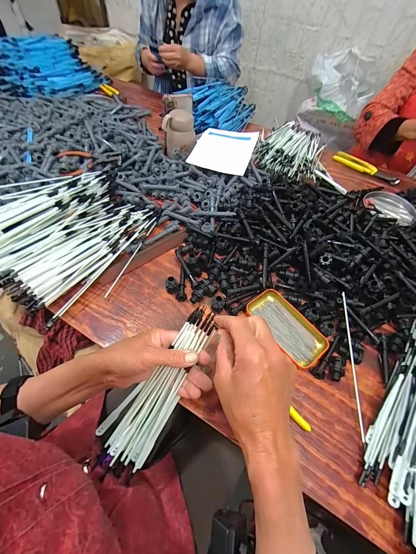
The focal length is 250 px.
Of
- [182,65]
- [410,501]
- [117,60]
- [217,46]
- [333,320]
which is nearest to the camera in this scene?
[410,501]

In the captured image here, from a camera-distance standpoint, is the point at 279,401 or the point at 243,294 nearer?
the point at 279,401

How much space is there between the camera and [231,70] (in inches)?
44.26

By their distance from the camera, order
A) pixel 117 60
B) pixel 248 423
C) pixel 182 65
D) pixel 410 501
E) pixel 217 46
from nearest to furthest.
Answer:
pixel 248 423, pixel 410 501, pixel 182 65, pixel 217 46, pixel 117 60

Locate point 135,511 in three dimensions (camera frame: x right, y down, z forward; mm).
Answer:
(-108, 348, 363)

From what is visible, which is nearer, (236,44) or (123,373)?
(123,373)

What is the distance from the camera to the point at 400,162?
1004mm

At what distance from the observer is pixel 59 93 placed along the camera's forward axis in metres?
0.963

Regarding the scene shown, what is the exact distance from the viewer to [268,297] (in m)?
0.484

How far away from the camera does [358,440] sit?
0.362m

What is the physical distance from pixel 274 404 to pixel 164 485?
38.2 centimetres

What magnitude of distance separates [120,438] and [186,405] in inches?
4.53

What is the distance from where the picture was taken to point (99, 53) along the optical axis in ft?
6.340

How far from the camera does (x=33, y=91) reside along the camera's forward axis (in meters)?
0.935

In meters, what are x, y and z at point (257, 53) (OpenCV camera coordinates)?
(0.332, -1.518, 1.659)

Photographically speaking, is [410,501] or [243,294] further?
[243,294]

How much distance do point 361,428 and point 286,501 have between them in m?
0.239

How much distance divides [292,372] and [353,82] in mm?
1425

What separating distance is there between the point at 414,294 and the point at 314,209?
0.878 ft

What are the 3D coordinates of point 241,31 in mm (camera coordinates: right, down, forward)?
(151, -1120, 1115)

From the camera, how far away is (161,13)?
1.171 metres

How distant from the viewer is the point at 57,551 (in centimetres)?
19.1

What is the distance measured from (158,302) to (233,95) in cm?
88.2
